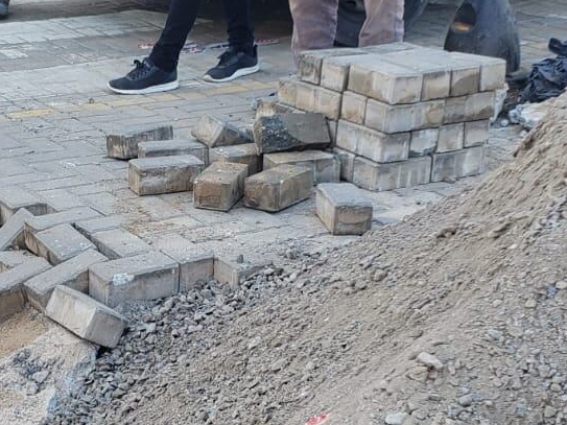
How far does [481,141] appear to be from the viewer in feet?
16.9

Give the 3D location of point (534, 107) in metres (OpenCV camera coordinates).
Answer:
(1.17, -0.50, 6.06)

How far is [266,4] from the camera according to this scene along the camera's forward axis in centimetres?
865

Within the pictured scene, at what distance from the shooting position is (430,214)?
159 inches

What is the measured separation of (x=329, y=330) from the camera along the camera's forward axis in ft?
11.4

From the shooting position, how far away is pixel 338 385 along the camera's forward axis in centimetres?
310

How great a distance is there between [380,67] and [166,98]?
1.76 meters

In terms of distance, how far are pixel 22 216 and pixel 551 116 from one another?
1845 millimetres

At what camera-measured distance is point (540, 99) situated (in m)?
6.34

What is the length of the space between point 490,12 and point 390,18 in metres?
1.02

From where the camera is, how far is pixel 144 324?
3889 mm

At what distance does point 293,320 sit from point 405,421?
1031mm

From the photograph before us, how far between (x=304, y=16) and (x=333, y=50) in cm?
75

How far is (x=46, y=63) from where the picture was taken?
23.0 feet

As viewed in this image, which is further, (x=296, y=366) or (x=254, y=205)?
(x=254, y=205)

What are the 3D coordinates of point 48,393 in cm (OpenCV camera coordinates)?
(-71, 55, 372)

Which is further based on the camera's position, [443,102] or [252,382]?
[443,102]

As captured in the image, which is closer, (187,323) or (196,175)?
(187,323)

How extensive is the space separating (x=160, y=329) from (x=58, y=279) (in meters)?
0.38

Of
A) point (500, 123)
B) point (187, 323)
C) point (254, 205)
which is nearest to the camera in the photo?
point (187, 323)

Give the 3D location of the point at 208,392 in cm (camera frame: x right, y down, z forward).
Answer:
(-21, 50, 344)

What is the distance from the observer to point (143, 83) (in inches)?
248

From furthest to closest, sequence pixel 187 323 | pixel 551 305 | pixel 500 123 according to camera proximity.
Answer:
pixel 500 123
pixel 187 323
pixel 551 305
